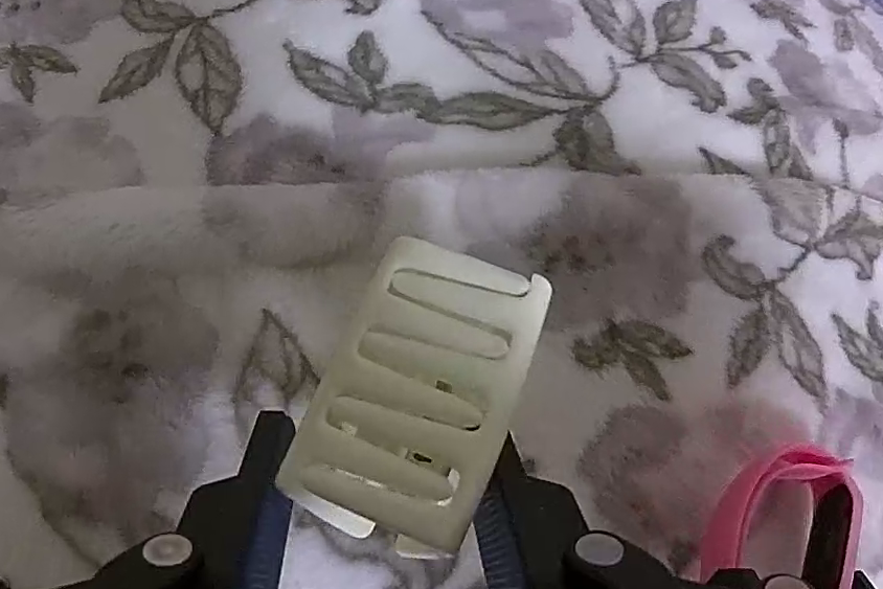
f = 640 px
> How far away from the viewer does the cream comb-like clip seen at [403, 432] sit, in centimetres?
9.9 cm
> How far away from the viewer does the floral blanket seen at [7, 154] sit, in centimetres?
17.1 cm
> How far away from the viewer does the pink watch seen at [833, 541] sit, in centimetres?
13.2 cm
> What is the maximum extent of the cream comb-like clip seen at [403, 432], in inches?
2.0 in
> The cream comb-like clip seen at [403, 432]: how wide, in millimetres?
31 mm
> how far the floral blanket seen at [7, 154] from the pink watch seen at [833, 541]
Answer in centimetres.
26.5 cm
